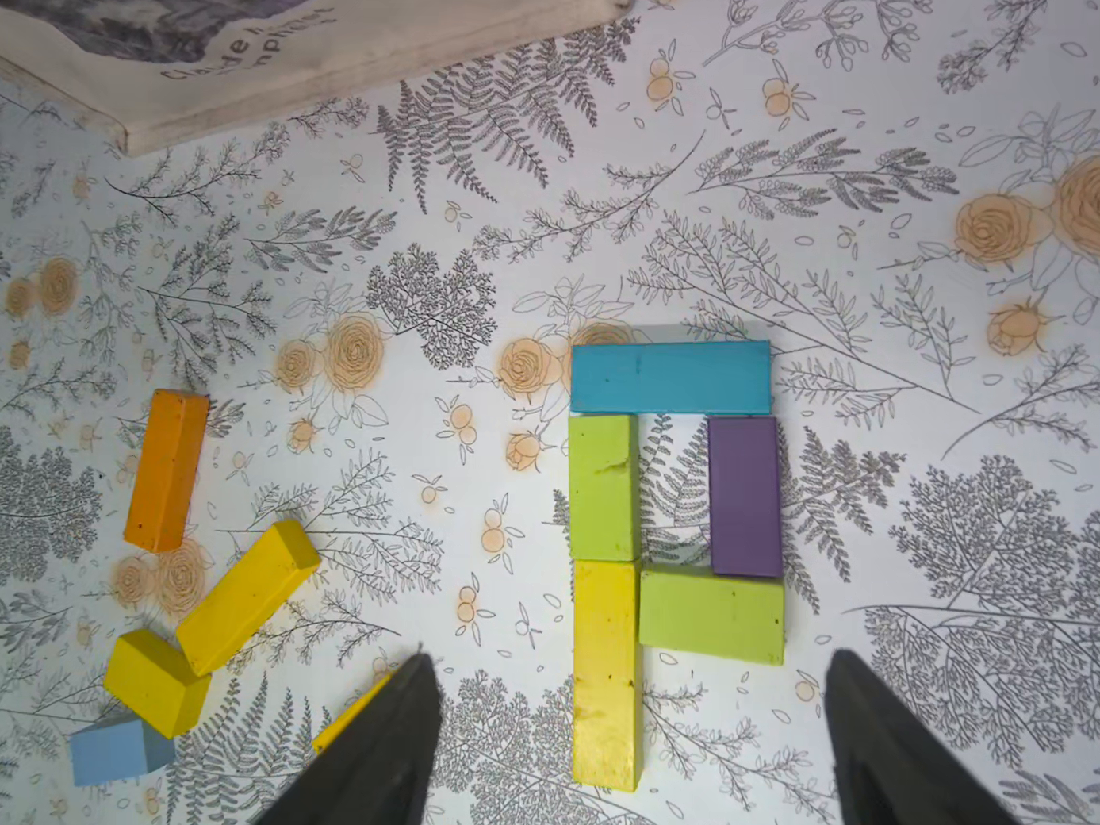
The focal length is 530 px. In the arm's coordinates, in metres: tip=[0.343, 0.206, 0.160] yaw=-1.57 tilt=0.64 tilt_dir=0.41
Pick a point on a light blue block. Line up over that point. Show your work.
Light blue block: pixel (625, 378)
Spot straight below the gripper: (717, 546)
Offset right in the picture ≈ -0.040 m
Offset up in the picture ≈ 0.066 m
Picture right, in the arm's axes = (cos(yaw), sin(yaw)) = (cos(-1.57), sin(-1.57)) = (0.001, -1.000)
Picture up, in the arm's axes = (-sin(yaw), cos(yaw)) = (1.000, 0.001)
Move = offset right × picture right + offset up × picture up = -0.040 × (0.001, -1.000) + 0.066 × (1.000, 0.001) = (0.066, 0.040) m
New position = tip + move = (0.343, 0.206) + (0.066, 0.040) = (0.409, 0.246) m
Length of the move = √(0.066² + 0.040²) = 0.077 m
Lined up to begin with (within 0.02 m)? 0.077 ≥ 0.02, so no
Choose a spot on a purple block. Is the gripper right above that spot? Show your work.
Purple block: pixel (741, 438)
Spot straight below the gripper: (717, 546)
Offset right in the picture ≈ 0.010 m
Offset up in the picture ≈ 0.041 m
Picture right, in the arm's axes = (cos(yaw), sin(yaw)) = (cos(-1.57), sin(-1.57)) = (0.001, -1.000)
Picture up, in the arm's axes = (-sin(yaw), cos(yaw)) = (1.000, 0.001)
Move = offset right × picture right + offset up × picture up = 0.010 × (0.001, -1.000) + 0.041 × (1.000, 0.001) = (0.041, -0.010) m
New position = tip + move = (0.343, 0.206) + (0.041, -0.010) = (0.384, 0.196) m
Length of the move = √(0.041² + (-0.010)²) = 0.042 m
Lined up (within 0.02 m)? 0.042 ≥ 0.02, so no
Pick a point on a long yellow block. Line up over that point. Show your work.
Long yellow block: pixel (281, 560)
Spot straight below the gripper: (717, 546)
Offset right in the picture ≈ -0.230 m
Offset up in the picture ≈ -0.021 m
Picture right, in the arm's axes = (cos(yaw), sin(yaw)) = (cos(-1.57), sin(-1.57)) = (0.001, -1.000)
Picture up, in the arm's axes = (-sin(yaw), cos(yaw)) = (1.000, 0.001)
Move = offset right × picture right + offset up × picture up = -0.230 × (0.001, -1.000) + (-0.021) × (1.000, 0.001) = (-0.021, 0.230) m
New position = tip + move = (0.343, 0.206) + (-0.021, 0.230) = (0.322, 0.436) m
Length of the move = √((-0.021)² + 0.230²) = 0.231 m
Lined up to begin with (within 0.02 m)? 0.231 ≥ 0.02, so no
